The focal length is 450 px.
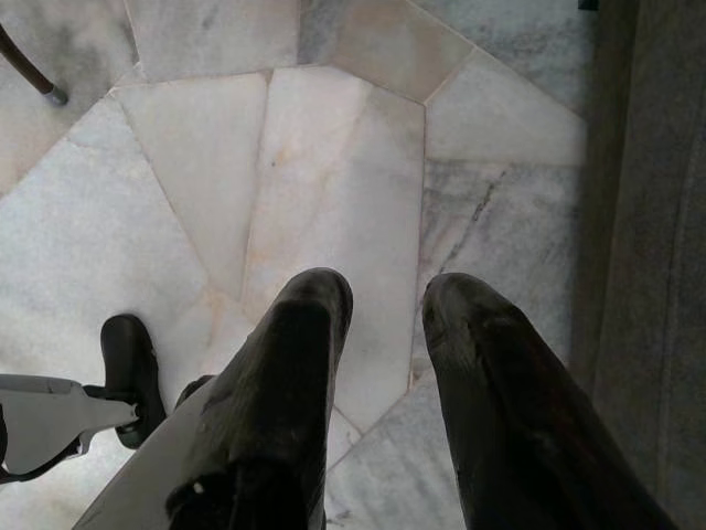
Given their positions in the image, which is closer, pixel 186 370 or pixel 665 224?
pixel 665 224

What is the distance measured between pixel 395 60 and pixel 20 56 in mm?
517

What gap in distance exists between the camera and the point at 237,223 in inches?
25.19

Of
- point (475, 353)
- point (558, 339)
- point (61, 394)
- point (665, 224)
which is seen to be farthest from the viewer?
point (558, 339)

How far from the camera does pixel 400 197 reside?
636 mm

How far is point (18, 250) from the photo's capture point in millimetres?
645

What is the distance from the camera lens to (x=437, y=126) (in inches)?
25.16

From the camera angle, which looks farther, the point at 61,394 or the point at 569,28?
the point at 569,28

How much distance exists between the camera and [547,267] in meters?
0.626

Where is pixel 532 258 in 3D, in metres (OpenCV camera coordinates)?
(0.252, 0.000, 0.627)

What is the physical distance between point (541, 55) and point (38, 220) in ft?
2.535

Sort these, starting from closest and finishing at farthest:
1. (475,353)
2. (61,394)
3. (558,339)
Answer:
(475,353) < (61,394) < (558,339)

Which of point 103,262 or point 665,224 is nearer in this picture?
point 665,224

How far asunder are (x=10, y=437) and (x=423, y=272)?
1.599ft

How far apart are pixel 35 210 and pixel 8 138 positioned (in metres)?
0.113

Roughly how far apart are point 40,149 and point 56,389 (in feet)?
1.274

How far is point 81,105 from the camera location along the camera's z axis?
646 millimetres

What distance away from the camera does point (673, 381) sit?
0.314m

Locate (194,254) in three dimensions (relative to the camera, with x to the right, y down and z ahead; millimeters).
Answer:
(-232, -6, 641)

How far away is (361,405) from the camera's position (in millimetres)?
630

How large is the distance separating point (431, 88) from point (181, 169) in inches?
15.10

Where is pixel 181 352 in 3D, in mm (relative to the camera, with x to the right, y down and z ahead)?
(-248, 134, 632)

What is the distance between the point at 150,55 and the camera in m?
0.646
